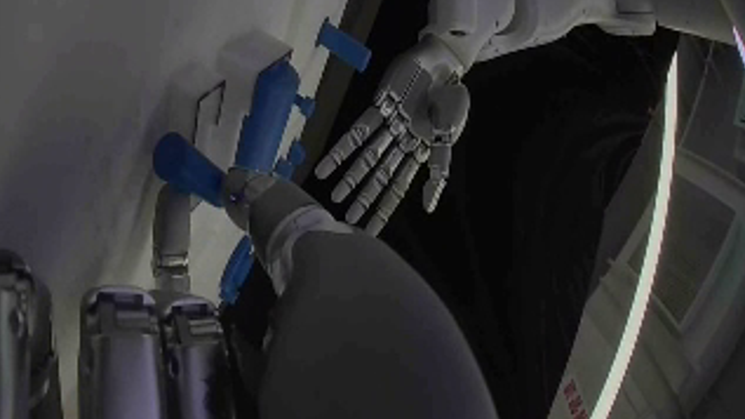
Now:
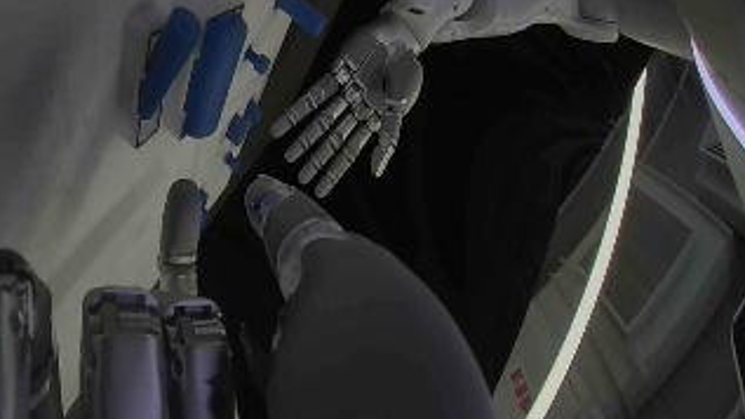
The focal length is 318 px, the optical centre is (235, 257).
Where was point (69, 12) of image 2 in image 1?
[106, 83]
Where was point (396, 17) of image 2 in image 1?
[437, 41]
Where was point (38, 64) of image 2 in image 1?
[75, 147]
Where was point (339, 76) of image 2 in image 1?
[383, 109]
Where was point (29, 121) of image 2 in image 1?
[68, 210]
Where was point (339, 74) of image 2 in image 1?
[382, 106]
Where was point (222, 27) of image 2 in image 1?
[272, 78]
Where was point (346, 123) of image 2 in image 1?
[393, 157]
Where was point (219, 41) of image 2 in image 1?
[270, 94]
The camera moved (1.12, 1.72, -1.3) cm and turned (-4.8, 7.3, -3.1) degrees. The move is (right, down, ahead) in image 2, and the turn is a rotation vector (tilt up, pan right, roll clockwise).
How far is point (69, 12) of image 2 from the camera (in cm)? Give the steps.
Same point in image 1: (106, 83)
Lens distortion: too large to triangulate
Depth ~ 8.8 cm
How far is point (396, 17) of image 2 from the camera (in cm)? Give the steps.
Same point in image 1: (437, 41)
Lens distortion: too large to triangulate
Depth ~ 32.0 cm
